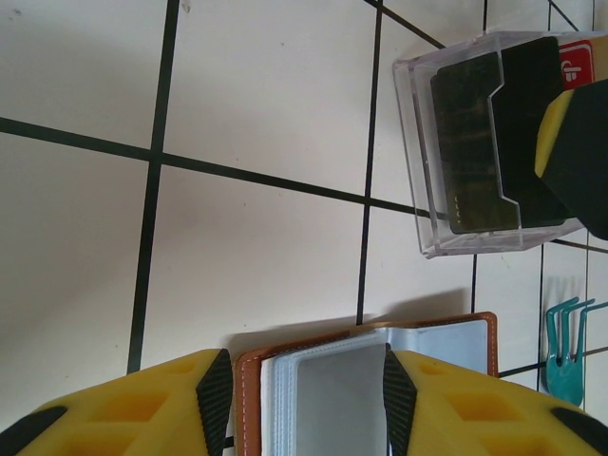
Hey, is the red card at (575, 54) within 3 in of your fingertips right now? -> No.
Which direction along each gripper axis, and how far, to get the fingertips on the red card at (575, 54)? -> Right by 5.2 in, up by 2.7 in and forward by 5.3 in.
